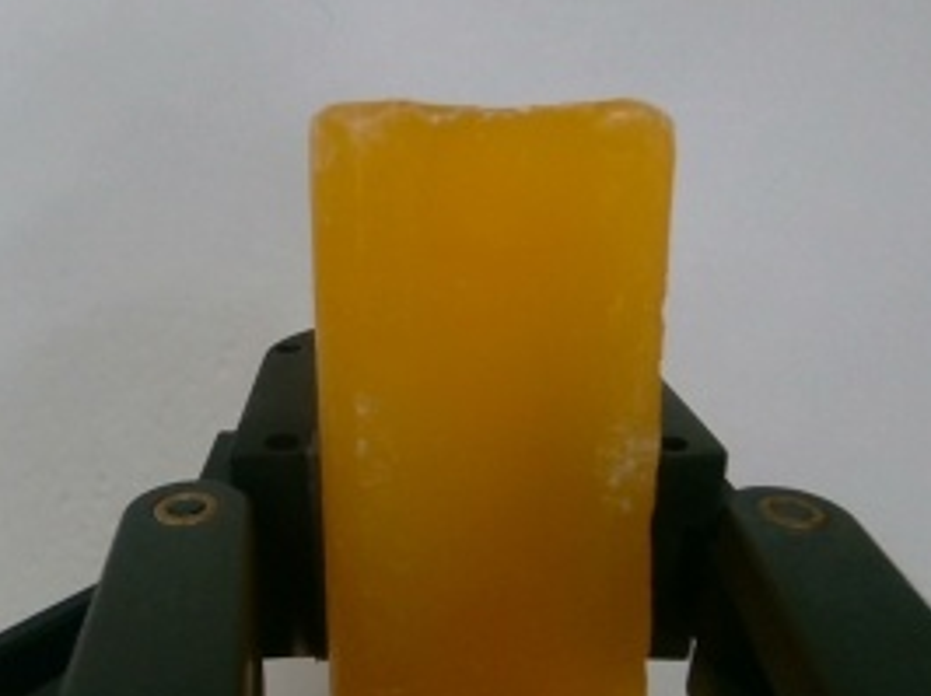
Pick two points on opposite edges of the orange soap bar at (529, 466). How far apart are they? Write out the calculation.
Real span ≈ 3.3 cm
Endpoints: (323, 466), (656, 466)
Apparent span = 656 − 323 = 333 px
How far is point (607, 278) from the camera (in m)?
0.070
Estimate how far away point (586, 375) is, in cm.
7.2
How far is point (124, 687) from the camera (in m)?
0.054
